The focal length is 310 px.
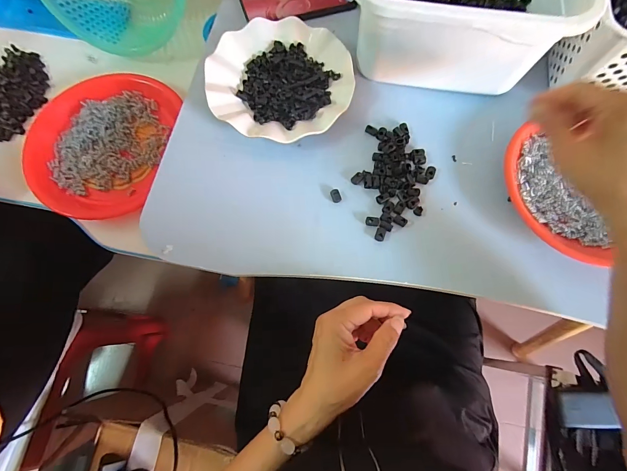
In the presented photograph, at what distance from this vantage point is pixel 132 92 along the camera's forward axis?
1.567ft

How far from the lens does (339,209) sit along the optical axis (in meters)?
0.375

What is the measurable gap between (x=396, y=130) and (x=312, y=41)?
16.5 centimetres

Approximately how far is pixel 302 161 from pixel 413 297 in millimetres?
278

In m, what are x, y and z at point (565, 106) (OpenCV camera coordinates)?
(0.220, -0.112, 0.276)

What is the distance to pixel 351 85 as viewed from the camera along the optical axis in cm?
40.6

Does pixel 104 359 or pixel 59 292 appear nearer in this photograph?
pixel 59 292

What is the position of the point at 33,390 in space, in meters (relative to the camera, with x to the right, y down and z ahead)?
(-0.449, 0.248, 0.501)

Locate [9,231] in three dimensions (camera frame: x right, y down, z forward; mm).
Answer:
(-484, -6, 498)

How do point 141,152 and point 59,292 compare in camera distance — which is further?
point 59,292

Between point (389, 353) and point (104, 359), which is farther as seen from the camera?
point (104, 359)

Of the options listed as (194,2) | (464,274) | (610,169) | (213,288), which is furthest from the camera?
(213,288)

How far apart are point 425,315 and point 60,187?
566mm

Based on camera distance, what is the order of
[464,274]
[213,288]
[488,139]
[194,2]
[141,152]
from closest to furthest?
[464,274], [488,139], [141,152], [194,2], [213,288]

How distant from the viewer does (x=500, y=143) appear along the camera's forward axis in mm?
399

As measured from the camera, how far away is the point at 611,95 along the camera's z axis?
0.242 m

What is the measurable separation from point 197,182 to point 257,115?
4.34 inches

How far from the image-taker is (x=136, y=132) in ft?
1.528

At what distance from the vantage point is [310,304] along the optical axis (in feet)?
1.883

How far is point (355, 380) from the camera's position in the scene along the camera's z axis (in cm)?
27.5

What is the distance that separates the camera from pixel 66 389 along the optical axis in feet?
2.849

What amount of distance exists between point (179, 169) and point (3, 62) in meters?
0.399

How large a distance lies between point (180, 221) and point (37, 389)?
424mm
